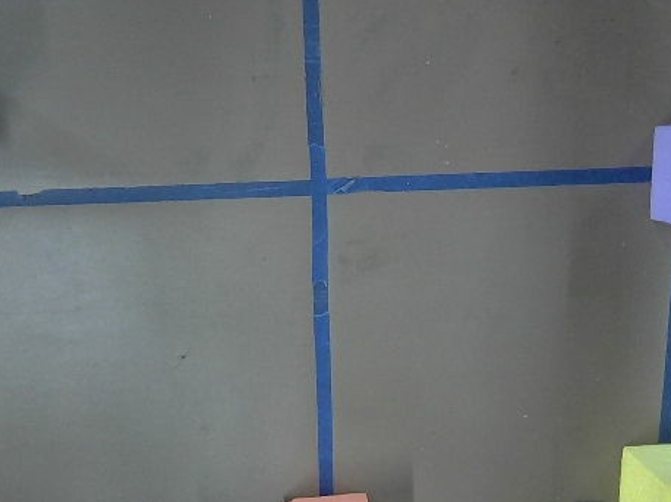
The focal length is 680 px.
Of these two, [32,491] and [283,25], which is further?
[32,491]

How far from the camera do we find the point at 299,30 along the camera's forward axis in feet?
1.375

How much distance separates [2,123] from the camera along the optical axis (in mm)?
417

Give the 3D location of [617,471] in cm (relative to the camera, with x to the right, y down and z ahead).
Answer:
(19.6, 15.4, 47.5)

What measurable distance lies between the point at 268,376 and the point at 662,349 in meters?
0.265

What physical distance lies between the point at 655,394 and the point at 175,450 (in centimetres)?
32.9

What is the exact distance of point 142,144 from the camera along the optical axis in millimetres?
424

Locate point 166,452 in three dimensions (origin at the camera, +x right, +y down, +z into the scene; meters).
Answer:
(-0.115, 0.138, 0.454)

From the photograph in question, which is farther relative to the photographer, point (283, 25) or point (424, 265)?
point (424, 265)

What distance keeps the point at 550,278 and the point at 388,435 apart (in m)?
0.150

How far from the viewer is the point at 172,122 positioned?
42.3cm

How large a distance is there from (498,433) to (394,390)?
0.079m

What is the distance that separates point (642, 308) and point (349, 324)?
195 mm

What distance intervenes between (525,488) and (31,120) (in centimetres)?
40.8

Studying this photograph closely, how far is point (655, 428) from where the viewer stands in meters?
0.471

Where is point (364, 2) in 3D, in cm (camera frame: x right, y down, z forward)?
(1.7, -15.1, 41.9)

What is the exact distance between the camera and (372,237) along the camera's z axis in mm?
441

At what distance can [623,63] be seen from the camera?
0.433 metres

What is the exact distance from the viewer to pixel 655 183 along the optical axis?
439 mm

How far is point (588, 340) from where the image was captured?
46.0cm

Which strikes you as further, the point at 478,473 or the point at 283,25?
the point at 478,473
